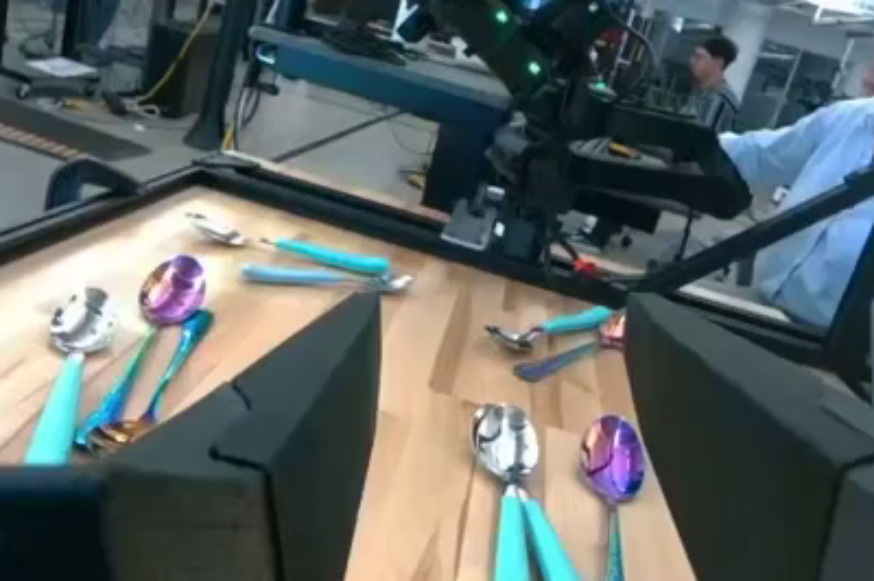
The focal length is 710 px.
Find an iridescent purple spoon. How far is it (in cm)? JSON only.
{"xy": [175, 287], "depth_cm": 50.8}
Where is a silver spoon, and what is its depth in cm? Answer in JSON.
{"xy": [501, 433], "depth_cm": 44.4}
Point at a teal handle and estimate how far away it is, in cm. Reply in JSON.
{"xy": [49, 442], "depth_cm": 34.1}
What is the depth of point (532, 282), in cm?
77.0
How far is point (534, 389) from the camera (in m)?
0.539
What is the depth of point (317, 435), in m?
0.071
